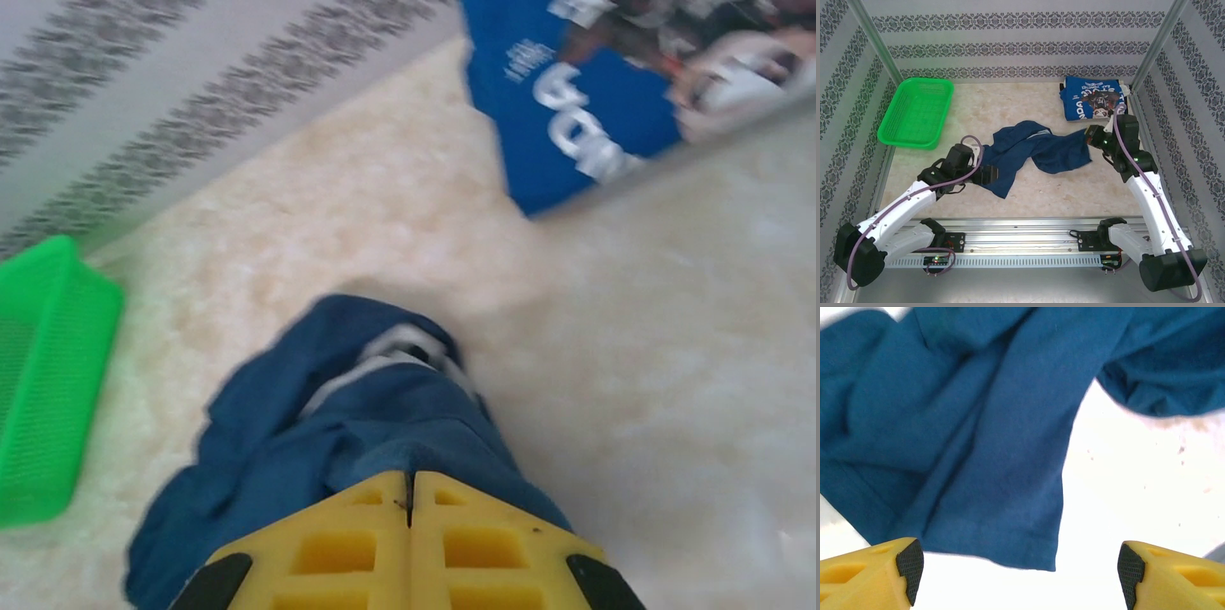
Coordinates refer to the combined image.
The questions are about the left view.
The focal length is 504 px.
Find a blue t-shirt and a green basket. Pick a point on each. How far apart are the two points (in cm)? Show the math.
Blue t-shirt: pixel (574, 114), depth: about 32.7 cm
Green basket: pixel (38, 381), depth: about 55.4 cm
Gap across the image: about 56.2 cm
Depth gap = 55.4 - 32.7 = 22.7 cm
Total distance = sqrt(gap across the image^2 + depth gap^2) = sqrt(56.2^2 + 22.7^2) = 60.6 cm
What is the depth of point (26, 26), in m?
0.479
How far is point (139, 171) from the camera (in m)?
0.653
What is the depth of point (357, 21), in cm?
50.0
